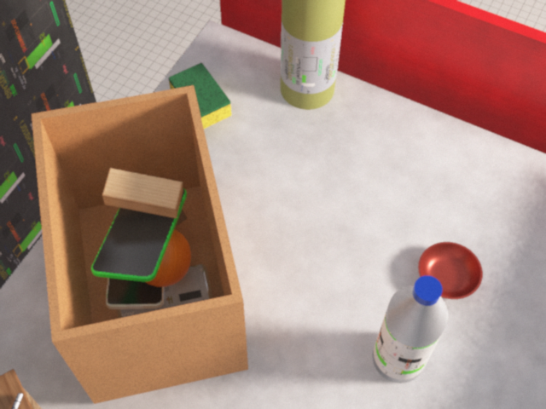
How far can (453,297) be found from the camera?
1.024 m

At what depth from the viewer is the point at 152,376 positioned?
934 mm

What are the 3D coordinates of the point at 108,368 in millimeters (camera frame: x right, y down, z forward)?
(-189, 189, 880)

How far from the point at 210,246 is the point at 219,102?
23.4cm

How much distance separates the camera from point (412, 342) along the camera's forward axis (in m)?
0.865

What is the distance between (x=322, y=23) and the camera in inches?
41.40

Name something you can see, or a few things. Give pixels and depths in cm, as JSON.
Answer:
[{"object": "bowl", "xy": [452, 268], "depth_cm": 106.7}, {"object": "block", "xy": [142, 192], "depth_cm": 92.4}]

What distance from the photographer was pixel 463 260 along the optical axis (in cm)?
106.8

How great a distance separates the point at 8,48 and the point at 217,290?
26.69 inches

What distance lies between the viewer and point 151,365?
0.902 metres

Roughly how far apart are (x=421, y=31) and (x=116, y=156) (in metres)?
0.502

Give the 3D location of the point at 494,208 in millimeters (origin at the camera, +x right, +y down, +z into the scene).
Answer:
(325, 6, 1122)

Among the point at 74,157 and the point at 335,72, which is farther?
the point at 335,72

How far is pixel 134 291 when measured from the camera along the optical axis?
96.7cm

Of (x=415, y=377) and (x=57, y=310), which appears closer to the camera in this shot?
(x=57, y=310)

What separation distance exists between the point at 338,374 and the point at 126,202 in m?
0.350

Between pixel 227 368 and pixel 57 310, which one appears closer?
pixel 57 310

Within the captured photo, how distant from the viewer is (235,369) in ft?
3.226
